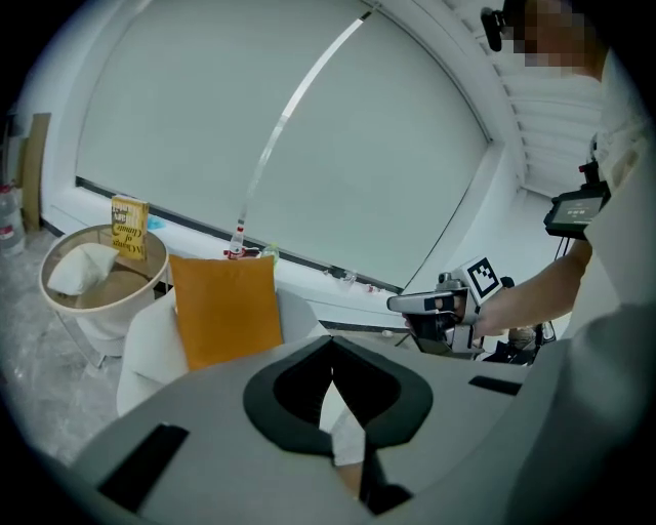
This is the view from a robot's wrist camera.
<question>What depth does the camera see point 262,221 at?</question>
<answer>around 0.930 metres</answer>
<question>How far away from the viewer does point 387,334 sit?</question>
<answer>around 1.521 metres</answer>
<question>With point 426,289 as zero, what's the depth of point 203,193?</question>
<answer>around -0.745 metres</answer>
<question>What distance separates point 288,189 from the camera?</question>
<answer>around 0.872 metres</answer>
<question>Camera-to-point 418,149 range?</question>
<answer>around 0.918 metres</answer>
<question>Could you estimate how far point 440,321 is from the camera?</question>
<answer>around 0.224 metres</answer>
